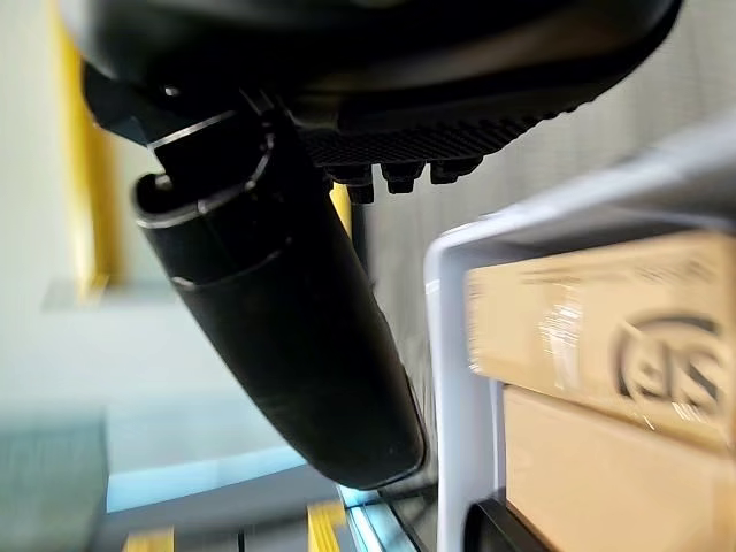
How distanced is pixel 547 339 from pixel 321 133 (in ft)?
1.123

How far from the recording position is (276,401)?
74mm

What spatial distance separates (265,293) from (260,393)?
2.4cm

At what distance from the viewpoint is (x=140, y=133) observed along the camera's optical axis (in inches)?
2.08

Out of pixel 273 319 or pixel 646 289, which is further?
pixel 646 289

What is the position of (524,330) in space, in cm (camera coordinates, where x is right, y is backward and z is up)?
(16.5, -36.3, -4.6)

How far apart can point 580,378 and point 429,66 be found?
34.4cm

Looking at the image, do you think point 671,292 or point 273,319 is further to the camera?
point 671,292

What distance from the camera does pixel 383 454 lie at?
89mm

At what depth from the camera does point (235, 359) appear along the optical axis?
0.069 m

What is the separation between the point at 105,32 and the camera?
1.65 inches

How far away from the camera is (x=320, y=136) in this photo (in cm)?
6.6

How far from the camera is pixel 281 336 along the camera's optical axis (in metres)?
0.068

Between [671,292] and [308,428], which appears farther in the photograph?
[671,292]

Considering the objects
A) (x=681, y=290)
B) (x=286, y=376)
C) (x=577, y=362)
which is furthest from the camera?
(x=577, y=362)

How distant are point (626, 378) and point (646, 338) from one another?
0.039 metres

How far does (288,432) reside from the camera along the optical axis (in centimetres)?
7.9

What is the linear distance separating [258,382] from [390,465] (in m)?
0.044

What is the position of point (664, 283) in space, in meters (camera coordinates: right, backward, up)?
(0.214, -0.250, 0.002)

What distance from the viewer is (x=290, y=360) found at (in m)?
0.070

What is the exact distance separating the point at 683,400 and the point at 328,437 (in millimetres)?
292

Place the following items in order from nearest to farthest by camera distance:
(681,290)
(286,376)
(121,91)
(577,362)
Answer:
(121,91), (286,376), (681,290), (577,362)

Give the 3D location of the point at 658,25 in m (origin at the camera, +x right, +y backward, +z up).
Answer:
(0.040, -0.047, 0.036)
